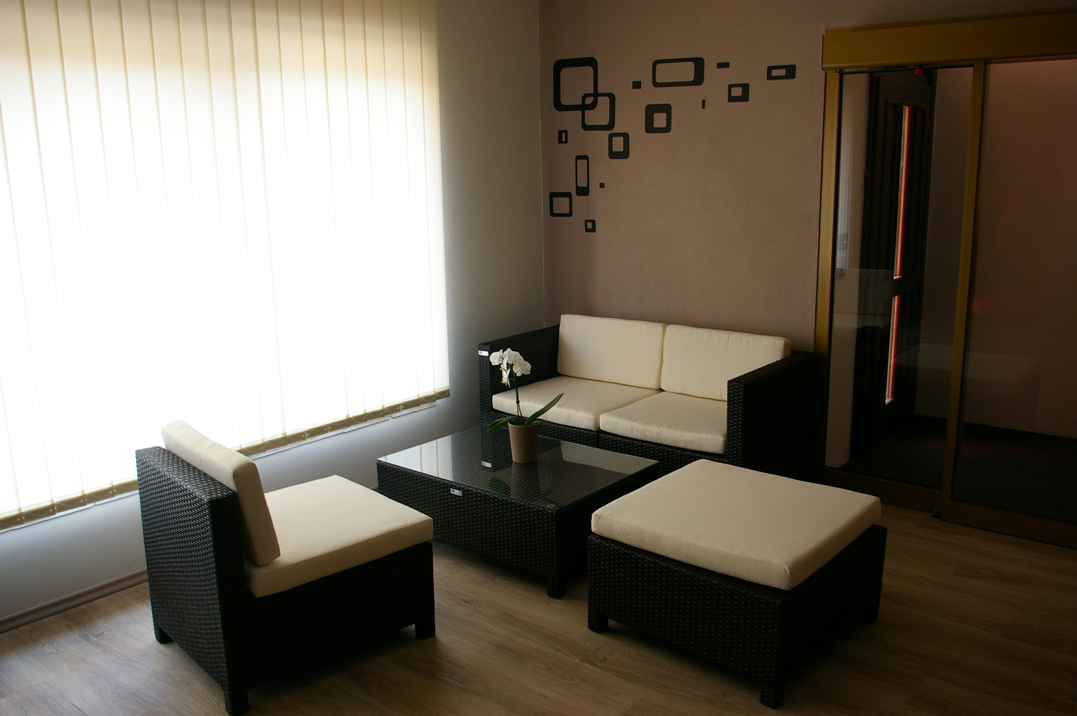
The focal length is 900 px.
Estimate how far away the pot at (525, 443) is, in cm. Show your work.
Edge pixels: (523, 425), (523, 463)
Actual span ≈ 16.8 cm
Span in the image = 463 - 425 = 38 px
Distance from the camera = focal length * actual span / span in the image = 900 * 16.8 / 38 = 397.9 cm
